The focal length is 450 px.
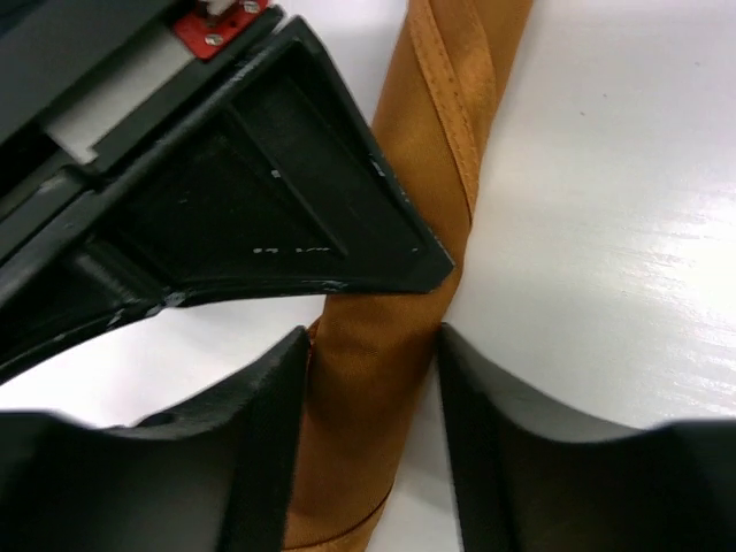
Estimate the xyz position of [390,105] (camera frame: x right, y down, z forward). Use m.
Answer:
(0.005, -0.051, 0.133)

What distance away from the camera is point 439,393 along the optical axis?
145 mm

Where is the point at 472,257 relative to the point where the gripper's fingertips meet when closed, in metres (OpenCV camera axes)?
(0.034, -0.026, 0.001)

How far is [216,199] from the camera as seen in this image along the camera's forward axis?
100 millimetres

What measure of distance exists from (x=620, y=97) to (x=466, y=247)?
0.062 metres

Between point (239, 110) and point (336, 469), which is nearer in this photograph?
point (239, 110)

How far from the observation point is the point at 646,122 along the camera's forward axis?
12.7 centimetres

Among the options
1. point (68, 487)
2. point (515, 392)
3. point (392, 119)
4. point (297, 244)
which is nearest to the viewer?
point (68, 487)

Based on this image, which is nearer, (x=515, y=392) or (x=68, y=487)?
(x=68, y=487)

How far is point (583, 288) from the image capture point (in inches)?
5.23

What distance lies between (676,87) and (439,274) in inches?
3.29

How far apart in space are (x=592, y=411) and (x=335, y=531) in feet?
0.292

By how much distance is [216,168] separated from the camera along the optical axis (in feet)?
0.321

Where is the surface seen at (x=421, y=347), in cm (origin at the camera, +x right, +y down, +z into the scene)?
(1.5, 2.2, 14.2)

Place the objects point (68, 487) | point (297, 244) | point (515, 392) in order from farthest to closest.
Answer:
1. point (297, 244)
2. point (515, 392)
3. point (68, 487)

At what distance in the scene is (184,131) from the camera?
3.37 inches

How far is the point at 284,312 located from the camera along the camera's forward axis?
0.189 meters

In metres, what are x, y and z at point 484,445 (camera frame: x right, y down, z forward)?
(0.021, 0.031, 0.084)

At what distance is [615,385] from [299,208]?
100 millimetres

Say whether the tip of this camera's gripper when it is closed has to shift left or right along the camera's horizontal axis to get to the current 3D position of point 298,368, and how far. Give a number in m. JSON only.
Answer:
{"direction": "left", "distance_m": 0.020}

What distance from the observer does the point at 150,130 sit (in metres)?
0.082

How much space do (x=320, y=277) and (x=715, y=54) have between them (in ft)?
0.399

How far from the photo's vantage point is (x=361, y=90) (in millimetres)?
176

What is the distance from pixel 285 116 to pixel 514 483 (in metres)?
0.086

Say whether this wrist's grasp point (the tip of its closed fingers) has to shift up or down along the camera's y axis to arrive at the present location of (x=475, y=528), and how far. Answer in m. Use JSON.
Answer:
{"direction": "down", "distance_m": 0.033}

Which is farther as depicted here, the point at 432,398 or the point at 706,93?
the point at 432,398

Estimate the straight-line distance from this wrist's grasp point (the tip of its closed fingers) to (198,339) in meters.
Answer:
0.105
